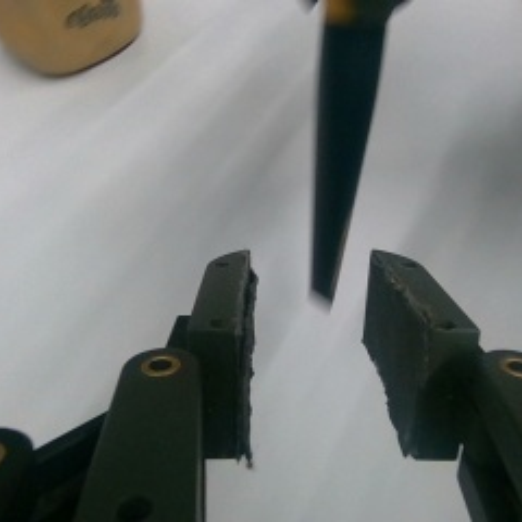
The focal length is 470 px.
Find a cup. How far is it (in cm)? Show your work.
Location: (64, 33)
Edges: (1, 39), (133, 39)
Size in the image = 133 - 1 = 132 px
True size ≈ 7.3 cm
Distance = focal length · true size / size in the image = 470 · 7.3 / 132 = 26.0 cm
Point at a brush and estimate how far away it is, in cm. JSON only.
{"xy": [342, 140], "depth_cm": 11.7}
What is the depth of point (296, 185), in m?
0.246
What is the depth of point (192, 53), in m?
0.296
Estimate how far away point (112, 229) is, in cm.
22.7
